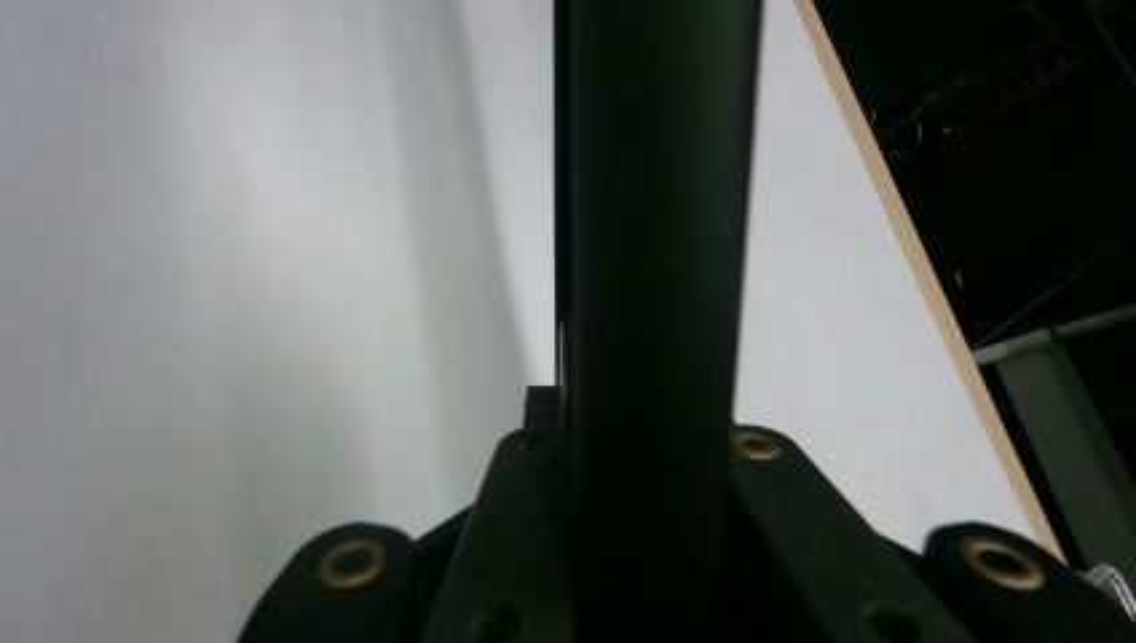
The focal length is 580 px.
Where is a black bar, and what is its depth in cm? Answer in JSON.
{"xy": [665, 52], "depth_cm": 4.0}
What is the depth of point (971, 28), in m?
1.27
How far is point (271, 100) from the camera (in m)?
0.18
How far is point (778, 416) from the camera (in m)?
0.26
